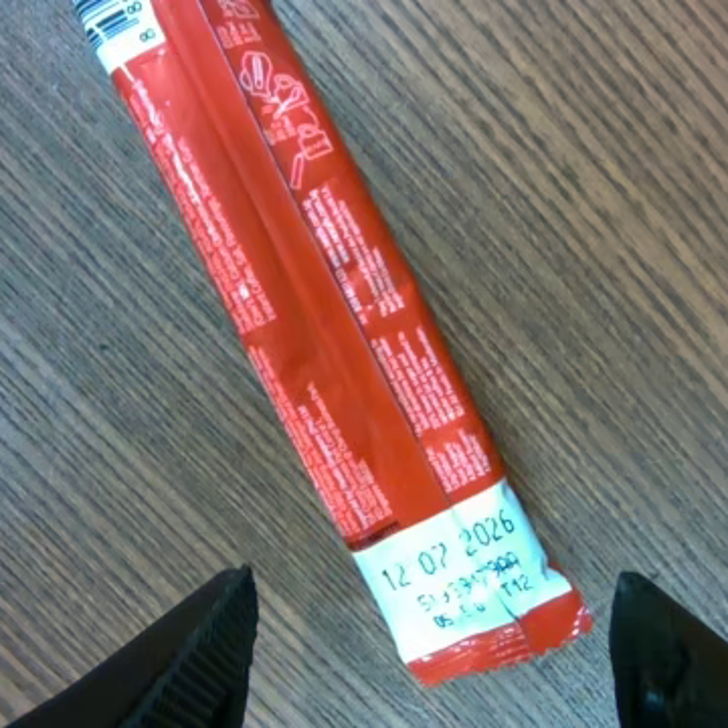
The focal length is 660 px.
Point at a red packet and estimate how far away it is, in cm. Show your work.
Pixel: (482, 607)
Opposite edges: (251, 357), (411, 275)
Span in pixels = √((411 − 251)² + (357 − 275)²) = 180 px
Physical span ≈ 2.9 cm
Distance from the camera = focal length × physical span ÷ span in pixels = 660 × 2.9 ÷ 180 = 10.6 cm
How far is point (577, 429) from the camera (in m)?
0.12
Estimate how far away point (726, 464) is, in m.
0.12
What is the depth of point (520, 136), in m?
0.11
